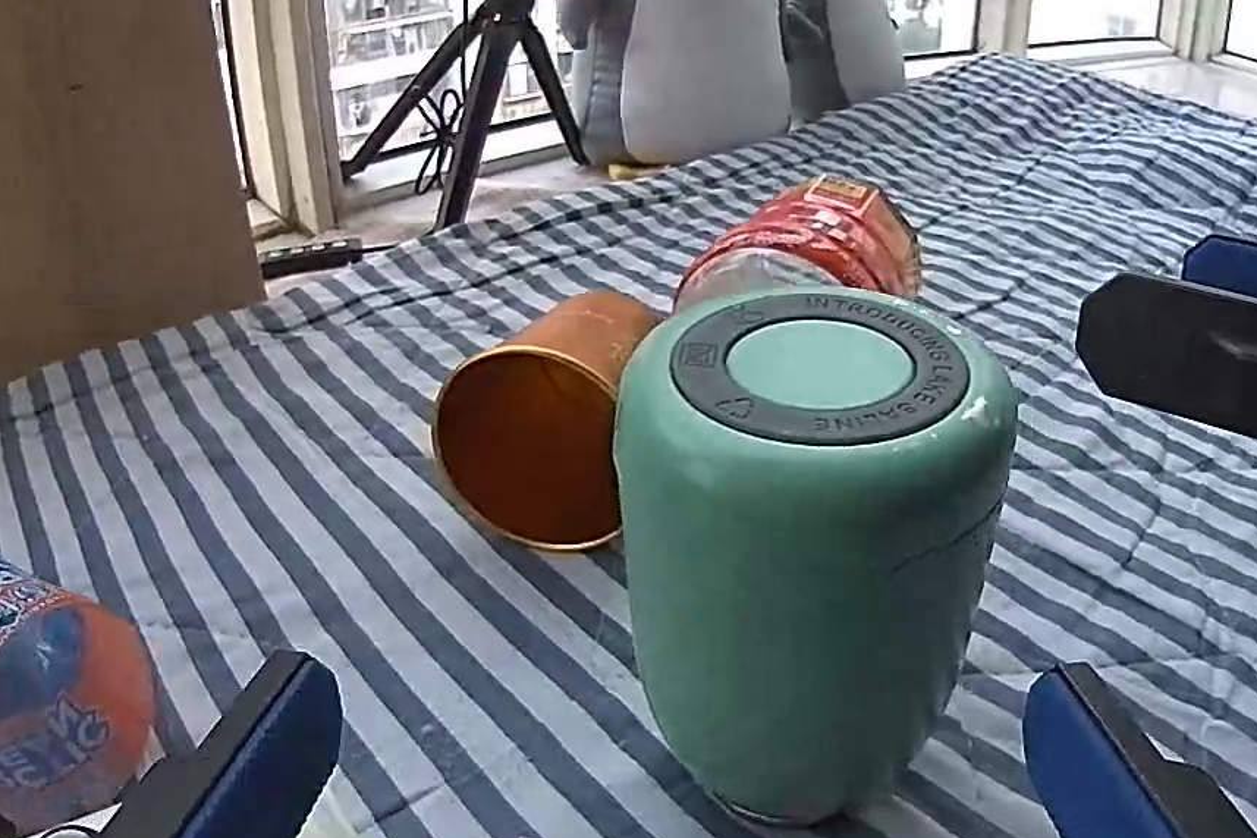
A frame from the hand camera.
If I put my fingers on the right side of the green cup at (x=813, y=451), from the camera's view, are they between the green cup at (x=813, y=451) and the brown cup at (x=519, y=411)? no
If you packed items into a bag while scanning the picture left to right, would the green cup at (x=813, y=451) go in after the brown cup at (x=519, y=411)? yes
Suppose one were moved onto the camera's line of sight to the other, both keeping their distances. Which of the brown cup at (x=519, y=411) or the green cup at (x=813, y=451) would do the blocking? the green cup
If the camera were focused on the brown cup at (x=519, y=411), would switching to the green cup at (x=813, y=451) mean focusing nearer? yes
